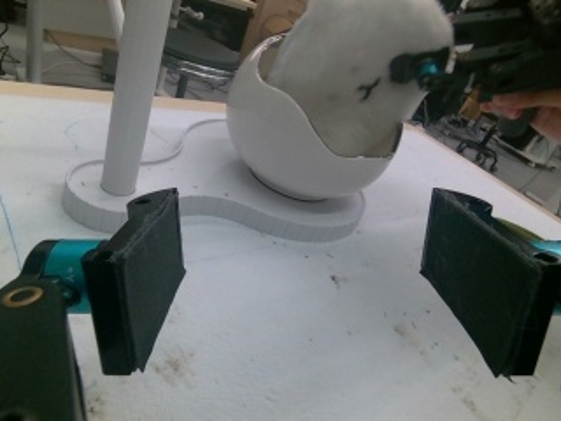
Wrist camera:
Q: Between the point at (34, 158) and the point at (69, 97), which is nearer the lens?
A: the point at (34, 158)
Q: Where along the depth axis is the point at (146, 207), counting from the camera?
A: 9.0 centimetres
Q: Please give distance of the point at (353, 230) from the point at (146, 207).
A: 25.0 centimetres
Q: How far is the point at (353, 230) from me, looking through this camera?
A: 32.2 centimetres
Q: The point at (369, 174) further away than the point at (248, 281)? (Y/N)
A: Y
Q: distance camera the point at (363, 195)
A: 35.6 centimetres
Q: How far apart are the point at (69, 97) and the point at (248, 281) in real space, point to point?
A: 24.4 centimetres
